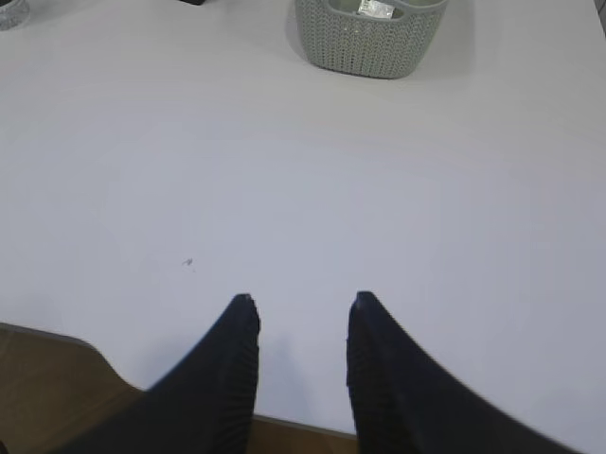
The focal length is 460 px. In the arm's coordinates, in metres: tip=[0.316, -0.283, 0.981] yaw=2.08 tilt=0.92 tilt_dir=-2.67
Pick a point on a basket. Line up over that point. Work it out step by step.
Basket: at (347, 42)
Where the gripper would land: (281, 401)
Error right in the picture ≈ 0.063 m
Error up in the picture ≈ 0.327 m
Picture right, in the arm's axes = (cos(yaw), sin(yaw)) = (cos(2.08), sin(2.08)) = (-0.487, 0.873)
Picture up, in the arm's axes = (-sin(yaw), cos(yaw)) = (-0.873, -0.487)
Move = error right × picture right + error up × picture up = 0.063 × (-0.487, 0.873) + 0.327 × (-0.873, -0.487) = (-0.316, -0.104) m
Target = tip + move = (0.316, -0.283) + (-0.316, -0.104) = (0.000, -0.387) m
Distance to move = √((-0.316)² + (-0.104)²) = 0.333 m
Lined up before moving (within 0.02 m)? 0.333 ≥ 0.02, so no
